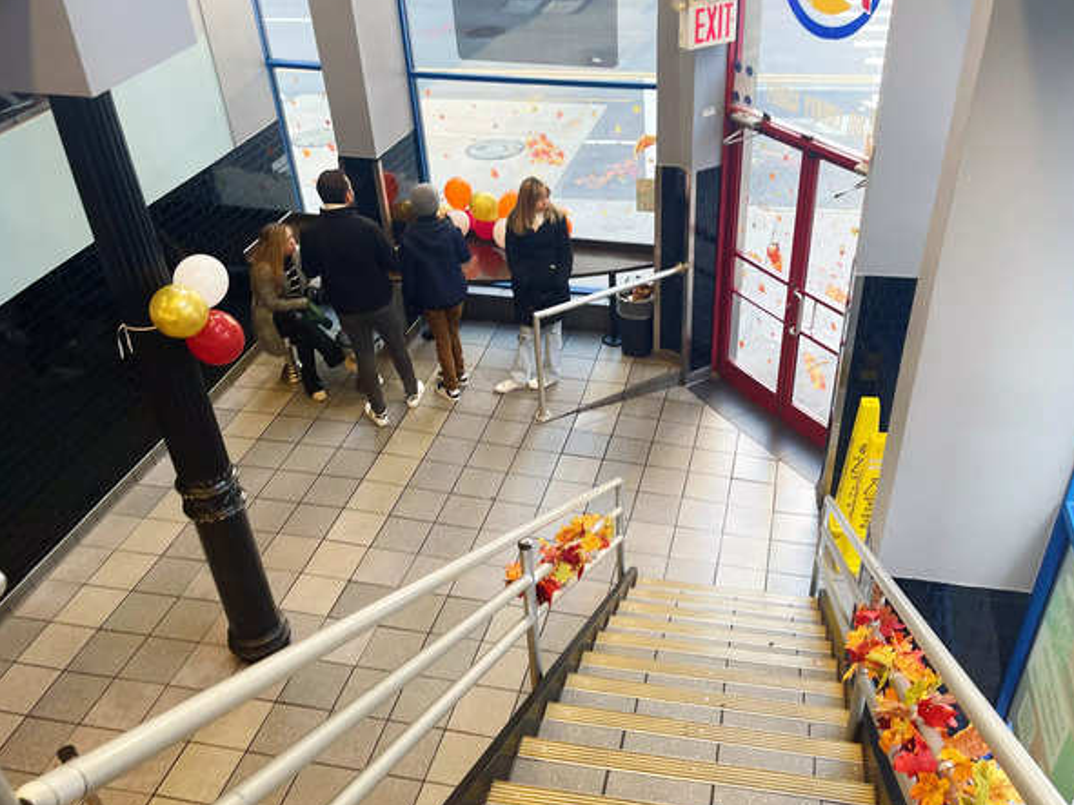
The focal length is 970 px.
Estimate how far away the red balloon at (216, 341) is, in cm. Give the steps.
Opposite edges: (236, 319), (202, 363)
Actual size ≈ 22.5 cm
Size in the image = √((236 - 202)² + (363 - 319)²) = 56 px
Depth = focal length · actual size / size in the image = 970 · 22.5 / 56 = 389.7 cm
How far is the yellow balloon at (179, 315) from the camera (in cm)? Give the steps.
Opposite edges: (148, 312), (209, 312)
Actual size ≈ 23.6 cm
Size in the image = 209 - 148 = 61 px
Depth = focal length · actual size / size in the image = 970 · 23.6 / 61 = 375.3 cm
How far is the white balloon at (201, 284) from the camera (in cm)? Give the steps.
Opposite edges: (179, 261), (227, 293)
Actual size ≈ 23.6 cm
Size in the image = √((227 - 179)² + (293 - 261)²) = 58 px
Depth = focal length · actual size / size in the image = 970 · 23.6 / 58 = 394.7 cm
